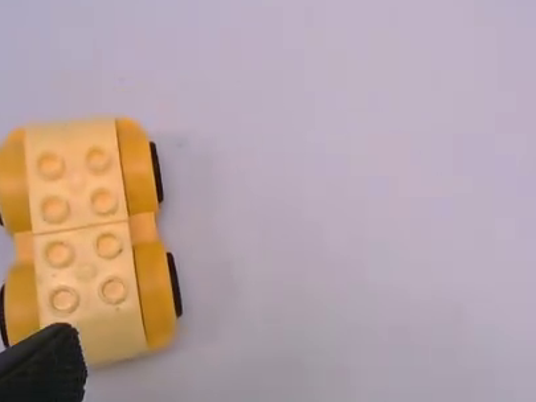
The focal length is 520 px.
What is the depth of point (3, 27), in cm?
23.4
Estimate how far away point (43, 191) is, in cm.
18.1
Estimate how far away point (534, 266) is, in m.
0.280
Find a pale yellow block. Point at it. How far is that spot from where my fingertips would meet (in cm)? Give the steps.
Where the fingertips would meet: pixel (331, 351), depth ≈ 9.5 cm
Pale yellow block: pixel (82, 266), depth ≈ 17.6 cm
Forward = object depth − fingertip depth = 17.6 − 9.5 = 8.1 cm
Right of the fingertips ≈ -8.4 cm
Down from the fingertips ≈ 0.1 cm
Straight-line distance = √(forward² + right² + down²) = √(8.1² + (-8.4)² + 0.1²) = 11.7 cm
